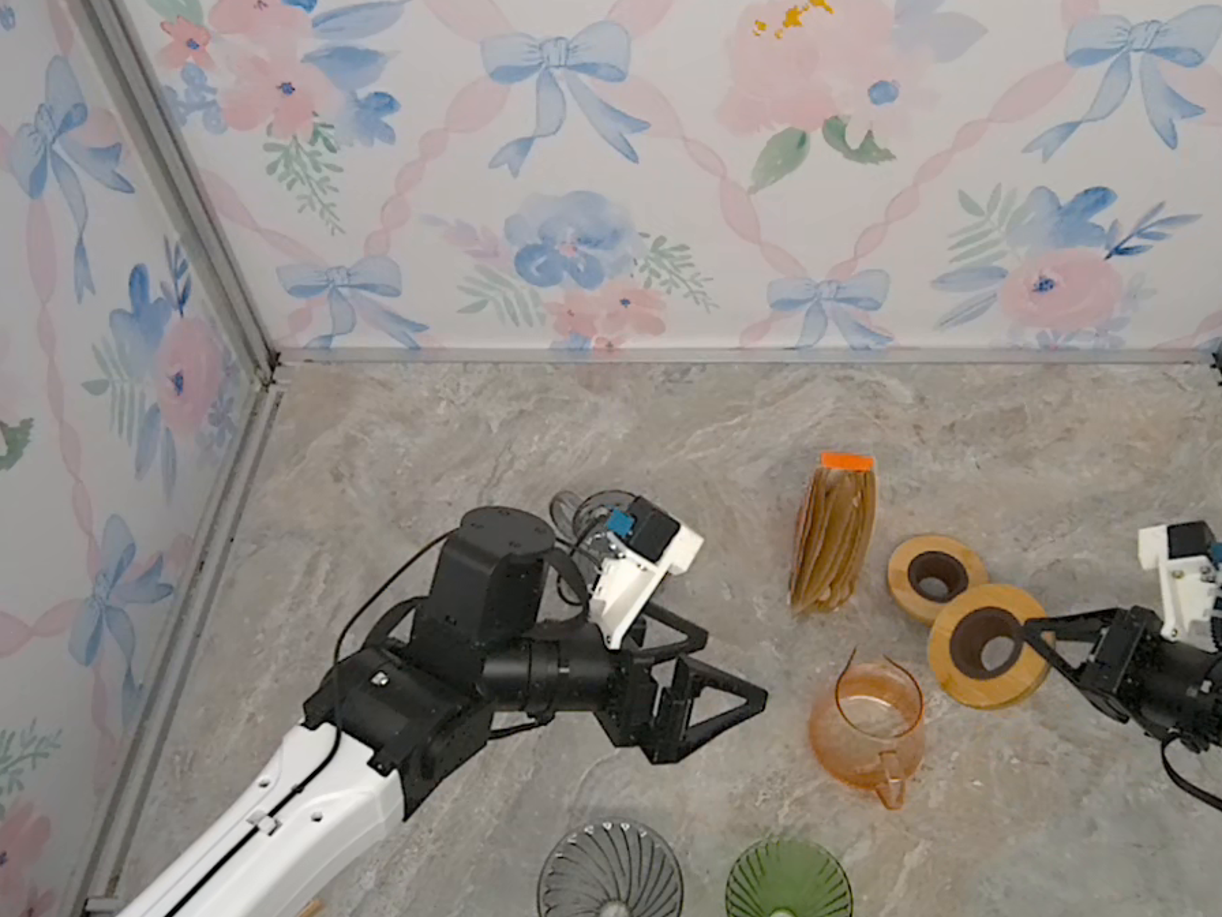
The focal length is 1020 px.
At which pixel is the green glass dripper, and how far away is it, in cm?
(787, 904), 82.1 cm
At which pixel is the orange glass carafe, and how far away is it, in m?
(859, 740), 0.952 m
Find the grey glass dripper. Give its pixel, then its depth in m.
(613, 894), 0.823 m
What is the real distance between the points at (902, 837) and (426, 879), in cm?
40.5
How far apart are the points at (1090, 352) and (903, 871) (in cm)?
72.5
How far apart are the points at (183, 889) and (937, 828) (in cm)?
62.6
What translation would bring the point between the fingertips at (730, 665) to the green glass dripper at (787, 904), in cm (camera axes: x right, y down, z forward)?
5.0, 21.4, 10.7
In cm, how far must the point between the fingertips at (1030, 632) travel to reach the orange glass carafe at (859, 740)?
24.1
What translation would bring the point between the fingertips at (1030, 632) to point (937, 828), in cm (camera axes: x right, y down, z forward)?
-4.5, 18.8, 10.7
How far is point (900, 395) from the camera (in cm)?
122.0
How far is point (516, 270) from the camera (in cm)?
119.9
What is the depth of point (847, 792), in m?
0.903
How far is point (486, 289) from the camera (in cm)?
121.9
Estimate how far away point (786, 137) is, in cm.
106.9
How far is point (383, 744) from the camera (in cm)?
52.9
